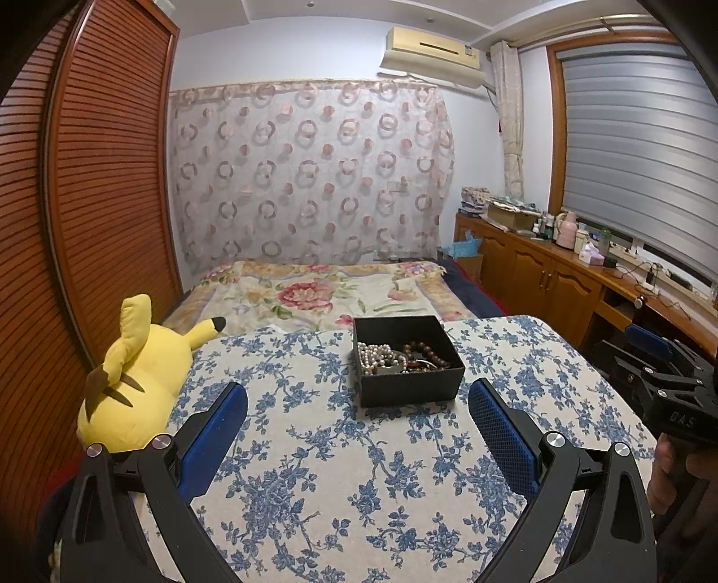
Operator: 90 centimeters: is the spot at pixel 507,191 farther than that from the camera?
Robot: yes
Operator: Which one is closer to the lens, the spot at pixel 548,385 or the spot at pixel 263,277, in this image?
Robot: the spot at pixel 548,385
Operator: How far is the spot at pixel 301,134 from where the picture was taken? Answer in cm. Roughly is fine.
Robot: 177 centimeters
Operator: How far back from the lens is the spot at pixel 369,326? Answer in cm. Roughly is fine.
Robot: 41 centimeters
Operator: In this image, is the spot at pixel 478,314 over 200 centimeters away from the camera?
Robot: no
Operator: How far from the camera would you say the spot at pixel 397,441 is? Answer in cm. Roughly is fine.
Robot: 28 centimeters
